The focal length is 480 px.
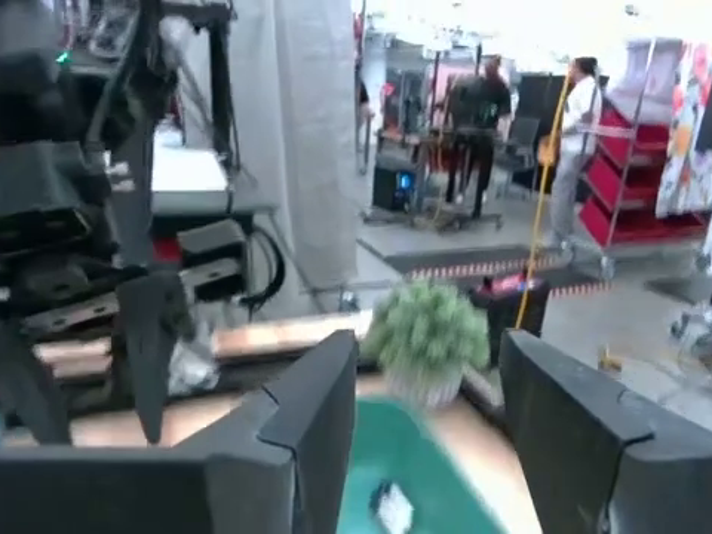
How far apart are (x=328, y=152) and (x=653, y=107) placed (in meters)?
2.572

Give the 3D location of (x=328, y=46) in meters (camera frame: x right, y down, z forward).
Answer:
(-0.115, -0.955, 2.093)

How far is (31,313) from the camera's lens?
9.66 inches

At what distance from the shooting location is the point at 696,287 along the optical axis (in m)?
3.528

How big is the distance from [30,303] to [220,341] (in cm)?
43.5

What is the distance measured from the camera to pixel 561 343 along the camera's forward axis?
2.590 meters

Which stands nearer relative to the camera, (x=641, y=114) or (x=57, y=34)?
(x=57, y=34)

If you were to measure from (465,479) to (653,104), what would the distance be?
384.2 cm

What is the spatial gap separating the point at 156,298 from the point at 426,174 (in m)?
4.833

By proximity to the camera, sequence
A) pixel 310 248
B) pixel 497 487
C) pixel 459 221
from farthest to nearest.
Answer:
1. pixel 459 221
2. pixel 310 248
3. pixel 497 487

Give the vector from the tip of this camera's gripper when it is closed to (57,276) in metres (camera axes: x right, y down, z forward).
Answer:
(-0.161, -0.014, 0.131)

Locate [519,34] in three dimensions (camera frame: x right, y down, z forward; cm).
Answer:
(159.8, -225.6, 459.0)

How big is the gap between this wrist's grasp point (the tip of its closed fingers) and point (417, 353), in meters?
0.419

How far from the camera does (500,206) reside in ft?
17.493

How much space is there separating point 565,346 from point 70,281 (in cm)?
270.0

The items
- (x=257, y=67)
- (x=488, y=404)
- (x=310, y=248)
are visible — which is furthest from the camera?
(x=310, y=248)

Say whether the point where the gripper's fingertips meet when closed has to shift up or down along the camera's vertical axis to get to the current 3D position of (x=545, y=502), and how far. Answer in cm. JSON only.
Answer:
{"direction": "down", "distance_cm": 2.2}

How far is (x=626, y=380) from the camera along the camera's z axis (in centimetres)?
226.2

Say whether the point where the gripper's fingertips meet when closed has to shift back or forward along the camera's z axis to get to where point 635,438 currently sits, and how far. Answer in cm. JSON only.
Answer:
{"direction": "back", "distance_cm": 5.0}

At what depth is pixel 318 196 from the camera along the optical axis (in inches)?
90.52

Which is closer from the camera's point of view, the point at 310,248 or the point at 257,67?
the point at 257,67

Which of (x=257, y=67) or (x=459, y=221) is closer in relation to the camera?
(x=257, y=67)

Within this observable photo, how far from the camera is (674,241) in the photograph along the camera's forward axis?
3785 mm

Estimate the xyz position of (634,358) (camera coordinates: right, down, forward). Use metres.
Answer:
(1.479, 0.484, 2.471)

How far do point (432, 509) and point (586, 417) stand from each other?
1.225ft

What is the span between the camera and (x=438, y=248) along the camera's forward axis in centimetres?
405.4

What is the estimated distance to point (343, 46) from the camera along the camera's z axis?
83.74 inches
